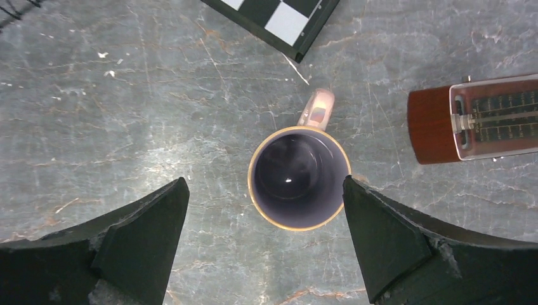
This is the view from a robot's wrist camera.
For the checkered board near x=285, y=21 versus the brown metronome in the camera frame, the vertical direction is up.
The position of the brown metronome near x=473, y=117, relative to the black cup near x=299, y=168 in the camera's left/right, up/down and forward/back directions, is 16.1 cm to the right, 5.4 cm up and 7.4 cm back.
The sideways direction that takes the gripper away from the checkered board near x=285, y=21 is left.
